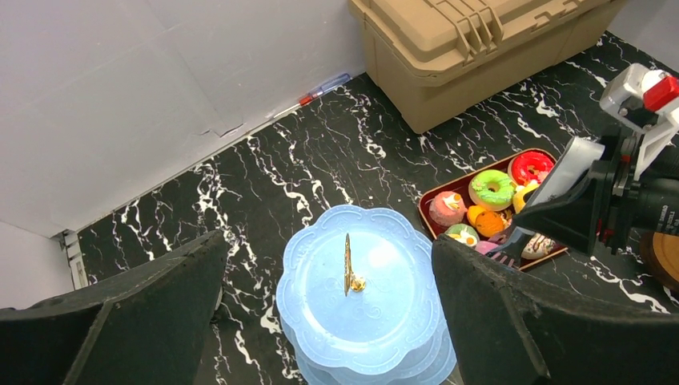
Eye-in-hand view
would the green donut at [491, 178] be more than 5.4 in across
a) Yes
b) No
b) No
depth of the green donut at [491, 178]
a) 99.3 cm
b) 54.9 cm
b) 54.9 cm
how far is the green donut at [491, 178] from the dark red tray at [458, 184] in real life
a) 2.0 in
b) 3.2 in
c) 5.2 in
a) 2.0 in
